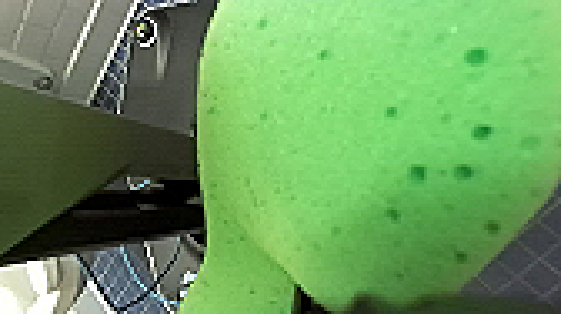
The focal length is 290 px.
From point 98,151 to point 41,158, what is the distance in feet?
0.080

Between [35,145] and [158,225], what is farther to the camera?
[158,225]

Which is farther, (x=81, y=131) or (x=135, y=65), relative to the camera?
(x=135, y=65)

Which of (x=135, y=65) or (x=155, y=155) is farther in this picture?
(x=135, y=65)

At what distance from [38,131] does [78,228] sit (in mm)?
55

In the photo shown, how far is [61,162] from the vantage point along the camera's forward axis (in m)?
0.129

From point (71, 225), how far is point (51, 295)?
48.9 centimetres

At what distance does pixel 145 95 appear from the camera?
55.5 centimetres

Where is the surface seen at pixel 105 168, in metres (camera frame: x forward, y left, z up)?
(0.148, 0.085, -0.005)

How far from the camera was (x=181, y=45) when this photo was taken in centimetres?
52.4

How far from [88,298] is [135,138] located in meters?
1.127

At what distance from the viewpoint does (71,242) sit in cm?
14.4

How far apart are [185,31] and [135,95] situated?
0.519ft

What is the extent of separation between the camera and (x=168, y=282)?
1.623 ft

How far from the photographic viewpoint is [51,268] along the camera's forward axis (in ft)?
1.584

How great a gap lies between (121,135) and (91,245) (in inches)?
2.40

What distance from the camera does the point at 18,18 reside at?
0.766 m

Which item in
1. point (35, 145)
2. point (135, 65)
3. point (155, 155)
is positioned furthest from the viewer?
point (135, 65)

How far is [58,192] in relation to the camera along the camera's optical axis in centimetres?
13.0

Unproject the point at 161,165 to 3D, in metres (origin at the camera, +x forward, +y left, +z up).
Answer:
(0.182, 0.069, -0.004)

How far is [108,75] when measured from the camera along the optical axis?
1009mm

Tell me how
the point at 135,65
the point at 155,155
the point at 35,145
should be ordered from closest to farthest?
the point at 35,145 < the point at 155,155 < the point at 135,65

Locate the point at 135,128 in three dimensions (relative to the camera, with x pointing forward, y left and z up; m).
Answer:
(0.160, 0.076, 0.017)
